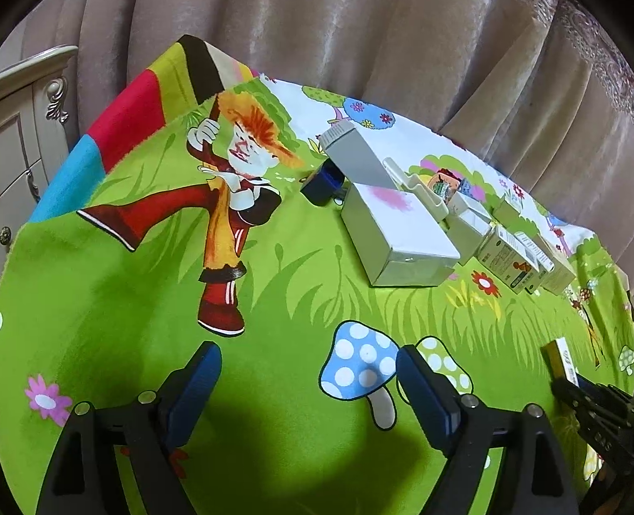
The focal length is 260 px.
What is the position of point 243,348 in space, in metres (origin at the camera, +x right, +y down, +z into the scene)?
(-0.037, 0.046, 0.121)

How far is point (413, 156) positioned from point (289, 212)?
0.313m

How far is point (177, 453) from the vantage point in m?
0.073

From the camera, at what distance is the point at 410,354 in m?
0.101

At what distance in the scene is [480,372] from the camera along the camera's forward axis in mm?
141

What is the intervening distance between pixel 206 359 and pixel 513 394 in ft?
0.690

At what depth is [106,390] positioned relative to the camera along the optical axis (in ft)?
0.239

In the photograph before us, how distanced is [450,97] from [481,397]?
1.626 feet

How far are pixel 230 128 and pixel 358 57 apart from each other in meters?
0.347

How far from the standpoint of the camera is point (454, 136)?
437 millimetres

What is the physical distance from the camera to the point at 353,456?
0.091m

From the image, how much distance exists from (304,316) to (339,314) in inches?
0.87

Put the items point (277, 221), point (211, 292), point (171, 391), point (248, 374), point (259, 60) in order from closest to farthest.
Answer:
point (171, 391) → point (248, 374) → point (211, 292) → point (277, 221) → point (259, 60)

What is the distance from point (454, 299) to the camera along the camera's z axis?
19.0 centimetres

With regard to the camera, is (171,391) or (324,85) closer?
(171,391)

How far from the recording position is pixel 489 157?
470 mm

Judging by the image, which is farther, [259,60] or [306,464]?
[259,60]

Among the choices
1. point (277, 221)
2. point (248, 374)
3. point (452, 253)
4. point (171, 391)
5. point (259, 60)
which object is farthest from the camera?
point (259, 60)

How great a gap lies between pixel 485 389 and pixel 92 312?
0.763 ft

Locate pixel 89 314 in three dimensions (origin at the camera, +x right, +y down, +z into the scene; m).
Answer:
(-0.100, 0.023, 0.078)

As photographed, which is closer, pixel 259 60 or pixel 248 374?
pixel 248 374

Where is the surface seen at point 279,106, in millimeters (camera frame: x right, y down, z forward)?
(-54, -223, 330)

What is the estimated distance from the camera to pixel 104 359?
3.09 inches
